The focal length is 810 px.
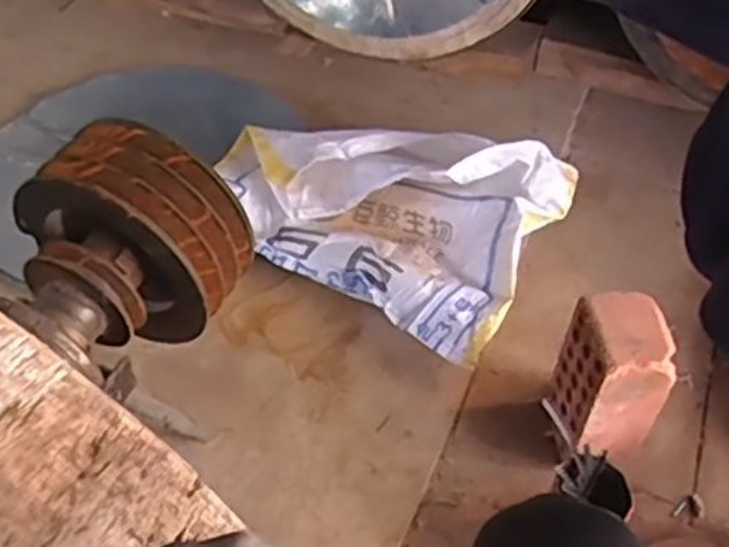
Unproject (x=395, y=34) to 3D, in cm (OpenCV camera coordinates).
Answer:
(4.9, -37.6, 126.8)

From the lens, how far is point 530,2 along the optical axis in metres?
1.183

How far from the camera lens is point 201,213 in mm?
659

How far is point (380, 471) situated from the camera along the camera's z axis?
3.225 ft

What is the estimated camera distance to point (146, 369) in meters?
1.055

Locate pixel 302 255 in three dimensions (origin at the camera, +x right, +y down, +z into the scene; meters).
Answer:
(-0.087, -0.025, 1.128)

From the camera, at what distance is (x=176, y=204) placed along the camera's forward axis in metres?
0.649

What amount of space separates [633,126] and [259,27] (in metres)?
0.683

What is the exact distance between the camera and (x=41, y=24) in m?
1.510

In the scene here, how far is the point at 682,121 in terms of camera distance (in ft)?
4.452

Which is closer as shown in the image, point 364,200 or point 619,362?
point 619,362

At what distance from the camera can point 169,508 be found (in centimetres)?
36.8

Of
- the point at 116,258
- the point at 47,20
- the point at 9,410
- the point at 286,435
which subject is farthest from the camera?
the point at 47,20

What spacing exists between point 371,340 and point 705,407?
43.2 centimetres

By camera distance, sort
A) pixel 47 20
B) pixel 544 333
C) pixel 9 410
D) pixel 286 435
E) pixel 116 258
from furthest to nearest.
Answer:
pixel 47 20 > pixel 544 333 > pixel 286 435 > pixel 116 258 > pixel 9 410

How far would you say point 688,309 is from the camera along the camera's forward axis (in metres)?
1.145

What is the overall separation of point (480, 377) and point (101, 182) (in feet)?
1.973

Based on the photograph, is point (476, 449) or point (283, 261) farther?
point (283, 261)

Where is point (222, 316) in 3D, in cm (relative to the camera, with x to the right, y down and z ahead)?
(-19.9, 6.1, 112.8)

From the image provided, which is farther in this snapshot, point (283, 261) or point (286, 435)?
point (283, 261)

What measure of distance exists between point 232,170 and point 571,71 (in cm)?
60.7

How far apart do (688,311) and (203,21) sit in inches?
38.85

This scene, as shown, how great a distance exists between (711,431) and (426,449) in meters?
0.354
